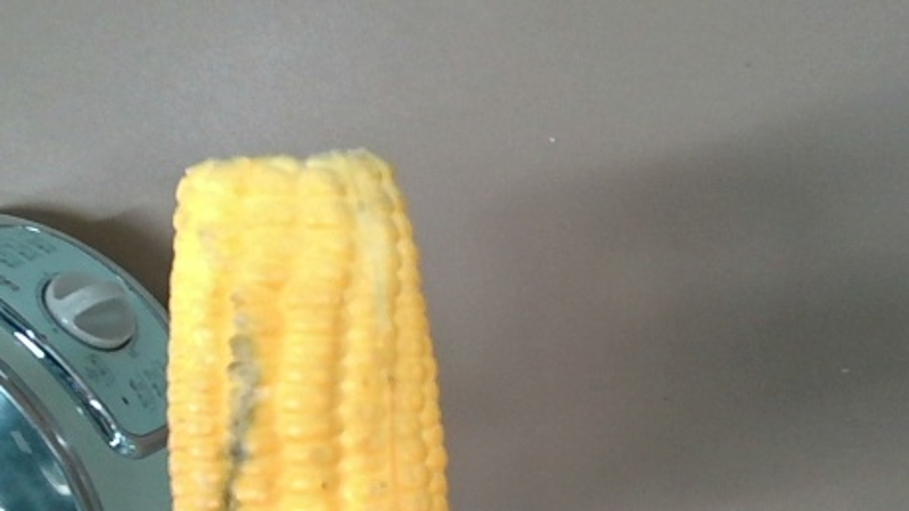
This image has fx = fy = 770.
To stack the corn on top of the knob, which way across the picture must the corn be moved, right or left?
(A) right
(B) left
(B)
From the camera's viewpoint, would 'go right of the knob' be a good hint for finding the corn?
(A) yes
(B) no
(A)
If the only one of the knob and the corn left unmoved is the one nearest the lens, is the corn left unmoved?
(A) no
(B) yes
(B)
